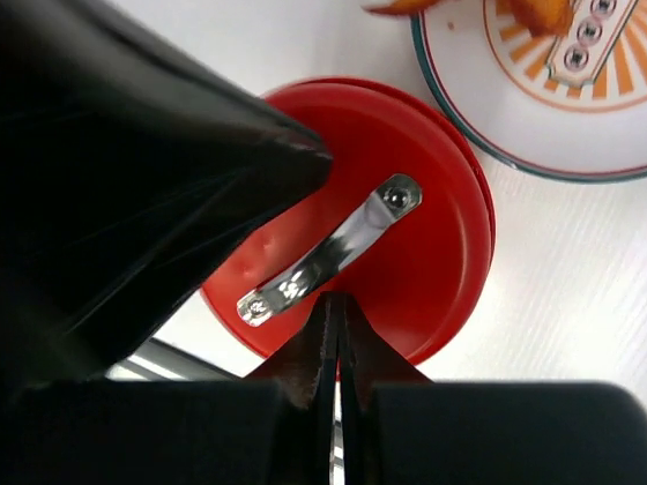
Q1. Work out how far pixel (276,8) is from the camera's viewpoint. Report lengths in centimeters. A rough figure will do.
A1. around 29 centimeters

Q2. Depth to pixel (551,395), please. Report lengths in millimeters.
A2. around 33 millimeters

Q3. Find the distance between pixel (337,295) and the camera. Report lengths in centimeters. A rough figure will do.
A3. around 14 centimeters

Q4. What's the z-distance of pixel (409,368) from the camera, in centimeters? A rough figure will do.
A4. around 9 centimeters

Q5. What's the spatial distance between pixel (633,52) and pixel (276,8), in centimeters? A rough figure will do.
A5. around 21 centimeters

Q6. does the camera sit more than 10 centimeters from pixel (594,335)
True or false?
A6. true

